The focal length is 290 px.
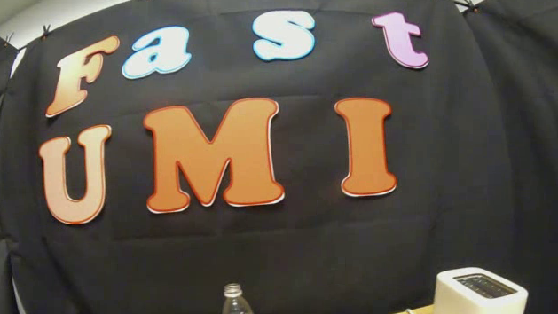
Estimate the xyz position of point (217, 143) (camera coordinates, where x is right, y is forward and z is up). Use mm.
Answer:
(-155, 714, 43)

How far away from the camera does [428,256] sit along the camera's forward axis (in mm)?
687

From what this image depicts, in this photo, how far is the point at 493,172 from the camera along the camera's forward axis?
74.4 centimetres

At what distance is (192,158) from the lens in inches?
27.69

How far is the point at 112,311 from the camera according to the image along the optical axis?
2.046 ft

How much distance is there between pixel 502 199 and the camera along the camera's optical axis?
72.7 centimetres

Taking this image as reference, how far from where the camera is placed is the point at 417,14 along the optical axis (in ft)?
2.826

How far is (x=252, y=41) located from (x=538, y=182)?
1.011m

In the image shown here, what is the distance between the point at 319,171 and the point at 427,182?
1.038ft

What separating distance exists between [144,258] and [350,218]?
56.7cm

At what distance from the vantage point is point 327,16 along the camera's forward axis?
2.700 feet

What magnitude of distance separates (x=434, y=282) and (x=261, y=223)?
0.551m

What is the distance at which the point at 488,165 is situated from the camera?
74.8 centimetres

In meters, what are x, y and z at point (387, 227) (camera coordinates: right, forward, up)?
(0.289, 0.697, -0.206)

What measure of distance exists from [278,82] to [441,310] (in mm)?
748

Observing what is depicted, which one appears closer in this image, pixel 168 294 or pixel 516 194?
pixel 168 294

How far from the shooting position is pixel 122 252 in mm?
657

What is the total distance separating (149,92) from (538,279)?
1359 mm

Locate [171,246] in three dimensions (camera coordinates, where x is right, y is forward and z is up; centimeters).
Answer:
(-28.3, 66.5, -24.7)
